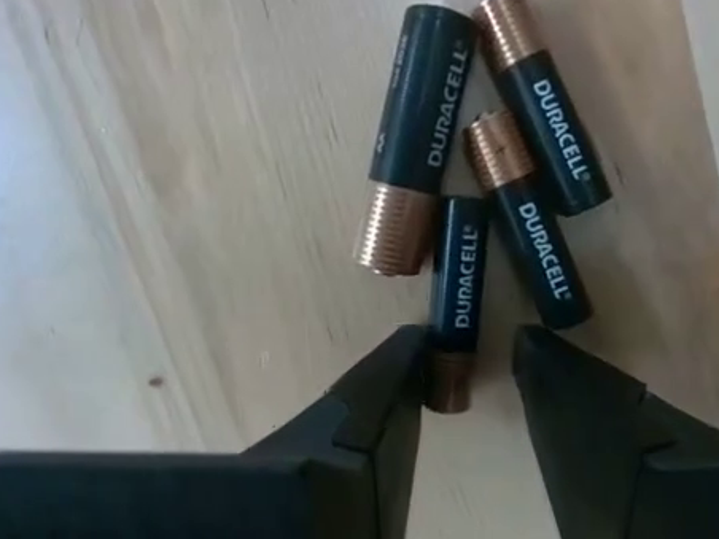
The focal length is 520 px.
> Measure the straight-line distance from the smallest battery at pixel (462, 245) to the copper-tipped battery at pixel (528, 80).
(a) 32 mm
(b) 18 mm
(a) 32 mm
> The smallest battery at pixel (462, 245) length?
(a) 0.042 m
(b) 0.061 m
(a) 0.042 m
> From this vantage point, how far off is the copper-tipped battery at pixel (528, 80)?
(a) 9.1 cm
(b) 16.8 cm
(a) 9.1 cm
